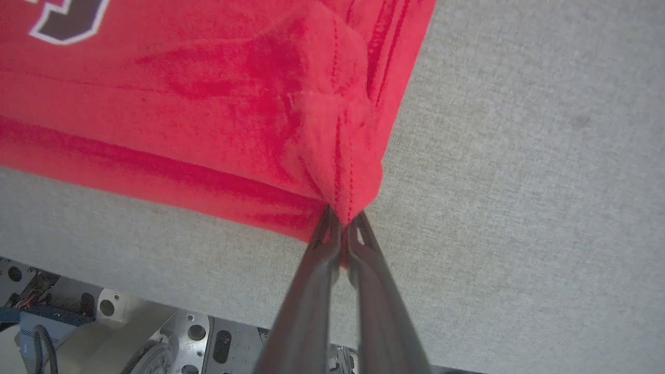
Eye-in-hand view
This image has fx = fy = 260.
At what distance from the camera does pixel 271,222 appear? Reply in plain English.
From the viewpoint of this photo, pixel 271,222 is 13.0 centimeters away.
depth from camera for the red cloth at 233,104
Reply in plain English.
Along the camera's viewing axis, the red cloth at 233,104 is 11.4 centimeters out.
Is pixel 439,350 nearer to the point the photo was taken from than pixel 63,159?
no
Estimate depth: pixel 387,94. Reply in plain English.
The picture puts pixel 387,94 at a depth of 11.2 centimeters.
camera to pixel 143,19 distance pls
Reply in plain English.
From where the picture was taken, pixel 143,19 is about 10.9 centimeters away.
